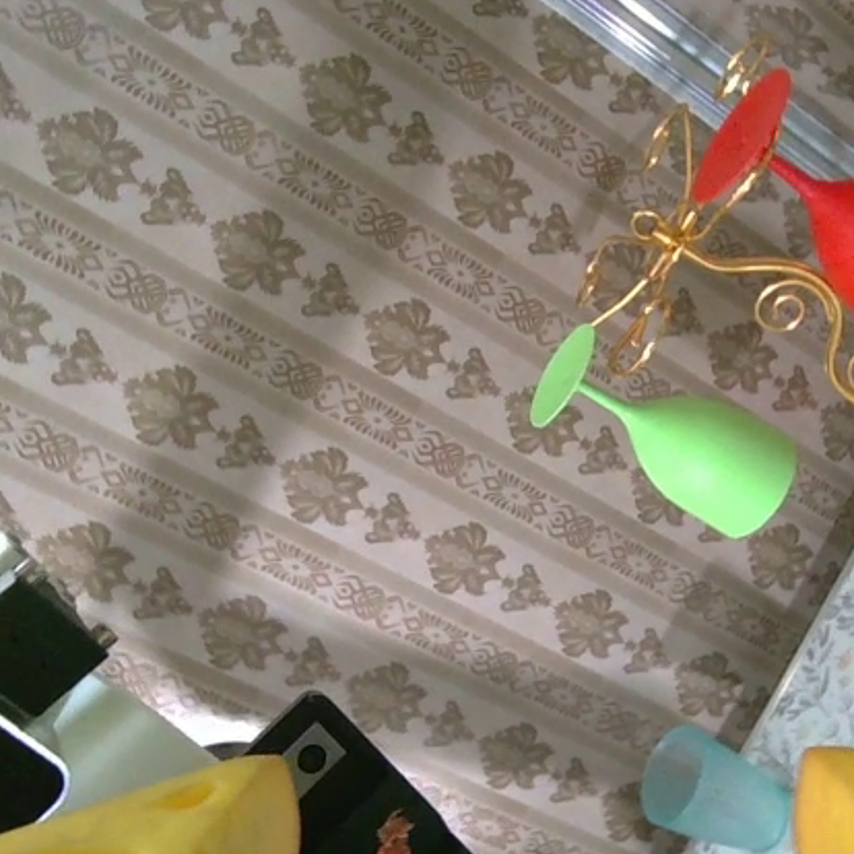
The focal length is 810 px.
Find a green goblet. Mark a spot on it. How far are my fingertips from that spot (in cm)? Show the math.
Where the fingertips would meet: pixel (546, 789), depth ~ 9.3 cm
Green goblet: pixel (706, 452), depth ~ 53.3 cm
Forward = object depth - fingertip depth = 53.3 - 9.3 = 44.0 cm
Right of the fingertips ~ 11.1 cm
Down from the fingertips ~ -5.5 cm
Distance = sqrt(forward**2 + right**2 + down**2) = sqrt(44.0**2 + 11.1**2 + (-5.5)**2) = 45.7 cm
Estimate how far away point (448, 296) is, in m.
0.67
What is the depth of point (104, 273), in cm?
61.1
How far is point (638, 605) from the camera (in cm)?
75.1
